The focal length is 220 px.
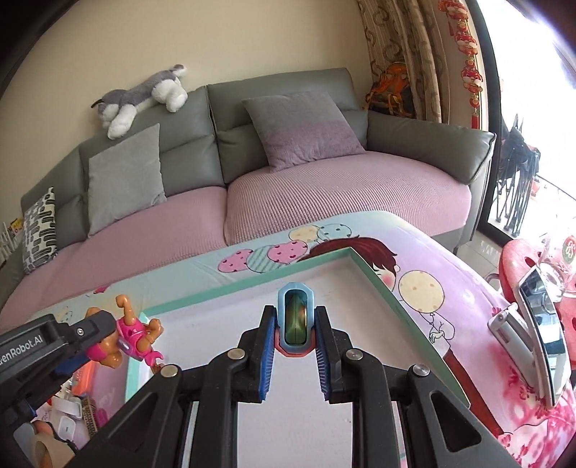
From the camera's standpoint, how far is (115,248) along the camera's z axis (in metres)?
0.483

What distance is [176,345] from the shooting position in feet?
0.737

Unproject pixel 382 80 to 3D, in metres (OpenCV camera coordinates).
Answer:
(0.577, -1.108, 1.002)

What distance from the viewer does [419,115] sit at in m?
0.867

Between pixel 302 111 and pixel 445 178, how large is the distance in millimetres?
598

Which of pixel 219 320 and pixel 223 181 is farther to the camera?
pixel 223 181

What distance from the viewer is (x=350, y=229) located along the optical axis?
36.7 cm

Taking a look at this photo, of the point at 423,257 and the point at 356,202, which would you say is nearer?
the point at 423,257

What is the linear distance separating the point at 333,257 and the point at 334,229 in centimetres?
11.5

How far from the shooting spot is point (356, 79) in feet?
3.474

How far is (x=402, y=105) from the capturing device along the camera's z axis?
90.6 centimetres

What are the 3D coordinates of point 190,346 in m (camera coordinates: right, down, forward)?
(-0.117, 0.107, 0.223)

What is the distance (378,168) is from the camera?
62.5 centimetres

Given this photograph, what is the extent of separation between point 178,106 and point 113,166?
0.389m

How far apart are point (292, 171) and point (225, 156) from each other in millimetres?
358

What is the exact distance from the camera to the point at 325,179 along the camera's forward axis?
585 mm

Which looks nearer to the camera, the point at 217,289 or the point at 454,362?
the point at 454,362
